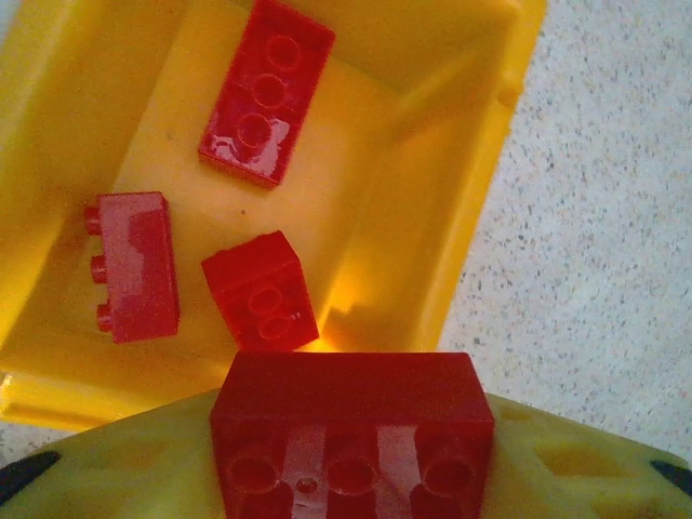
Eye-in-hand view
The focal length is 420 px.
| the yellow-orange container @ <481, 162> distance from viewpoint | 12.3 cm |
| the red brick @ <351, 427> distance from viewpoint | 6.9 cm |
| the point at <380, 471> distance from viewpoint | 7.1 cm |
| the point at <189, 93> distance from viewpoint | 16.6 cm |
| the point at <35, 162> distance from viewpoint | 9.8 cm |
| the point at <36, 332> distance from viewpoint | 13.6 cm |
